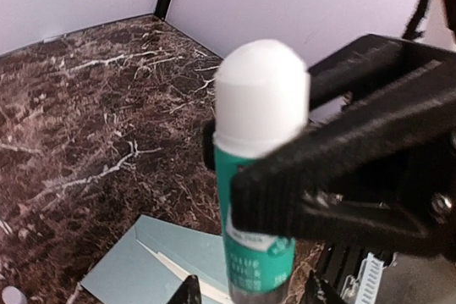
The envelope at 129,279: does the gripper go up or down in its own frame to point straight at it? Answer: down
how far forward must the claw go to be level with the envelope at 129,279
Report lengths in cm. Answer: 13.4 cm
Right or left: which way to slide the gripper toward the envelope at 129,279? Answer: left
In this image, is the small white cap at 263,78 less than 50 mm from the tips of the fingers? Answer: no
